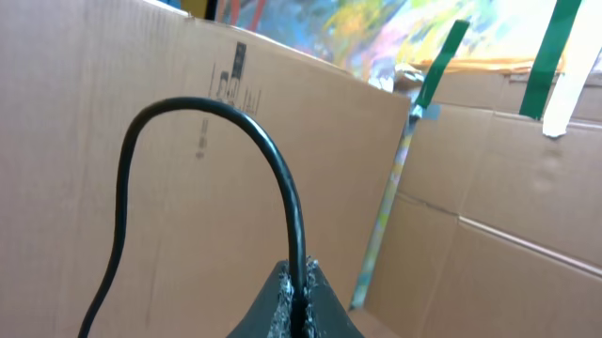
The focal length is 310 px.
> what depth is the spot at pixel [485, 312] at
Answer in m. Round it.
0.83 meters
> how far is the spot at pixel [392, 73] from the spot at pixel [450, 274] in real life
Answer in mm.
694 millimeters
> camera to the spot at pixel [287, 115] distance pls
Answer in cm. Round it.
68 centimeters
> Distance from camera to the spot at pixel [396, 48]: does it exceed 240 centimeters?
nope
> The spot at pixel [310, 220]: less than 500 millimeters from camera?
nope
